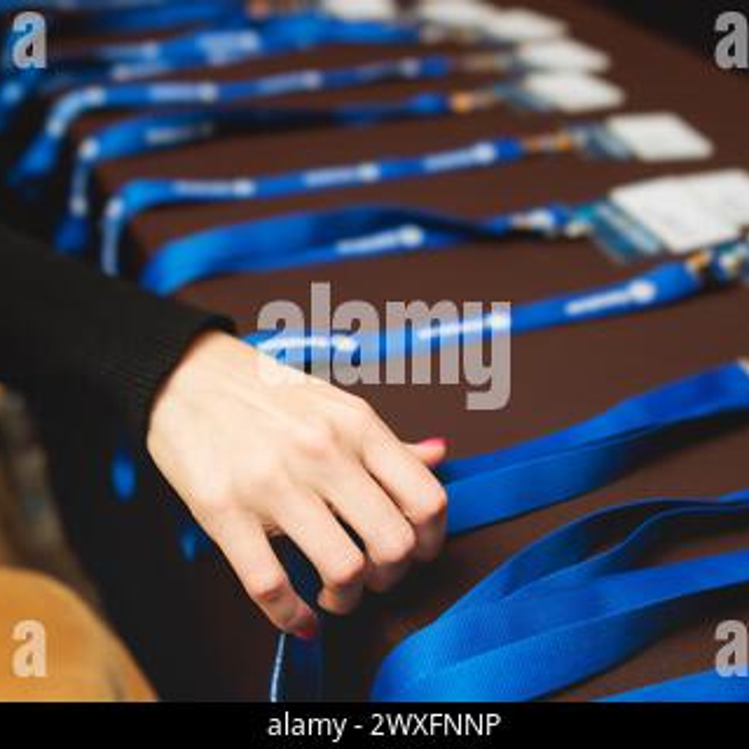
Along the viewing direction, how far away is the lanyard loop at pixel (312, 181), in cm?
121.1 centimetres
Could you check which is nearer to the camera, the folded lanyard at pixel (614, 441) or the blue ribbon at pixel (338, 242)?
the folded lanyard
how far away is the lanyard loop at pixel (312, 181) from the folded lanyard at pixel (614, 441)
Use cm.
38.9 centimetres
